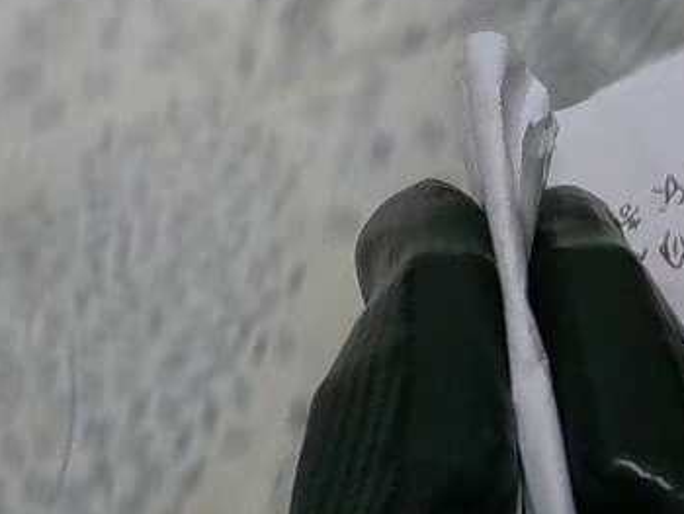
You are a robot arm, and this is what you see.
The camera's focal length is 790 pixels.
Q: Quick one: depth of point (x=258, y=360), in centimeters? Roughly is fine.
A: 15 cm
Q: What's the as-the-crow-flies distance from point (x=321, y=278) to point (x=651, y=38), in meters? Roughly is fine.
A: 0.12 m
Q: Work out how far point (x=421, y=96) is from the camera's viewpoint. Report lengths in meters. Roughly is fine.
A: 0.19 m
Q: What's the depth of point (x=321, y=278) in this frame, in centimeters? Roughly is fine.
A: 16 cm
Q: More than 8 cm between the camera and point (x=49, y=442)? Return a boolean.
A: True
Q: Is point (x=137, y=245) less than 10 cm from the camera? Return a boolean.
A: False
